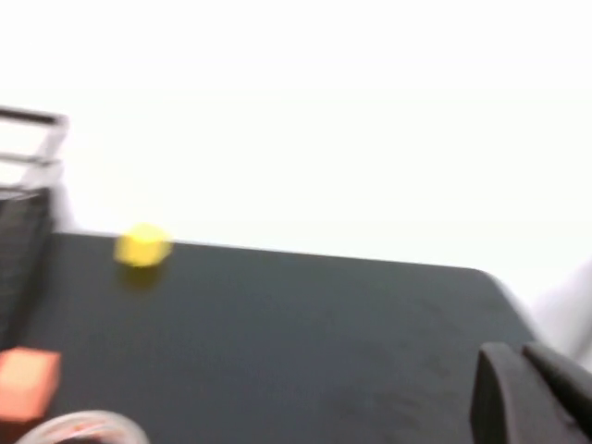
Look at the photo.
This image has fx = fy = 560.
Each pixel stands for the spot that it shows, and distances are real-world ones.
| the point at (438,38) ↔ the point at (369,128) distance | 13.0 centimeters. |
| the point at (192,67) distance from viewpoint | 64.8 centimeters. |
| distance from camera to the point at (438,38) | 66.1 centimeters. |
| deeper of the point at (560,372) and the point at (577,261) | The point at (577,261). |
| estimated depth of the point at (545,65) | 69.6 centimeters. |
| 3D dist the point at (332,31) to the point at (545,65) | 27.1 centimeters. |
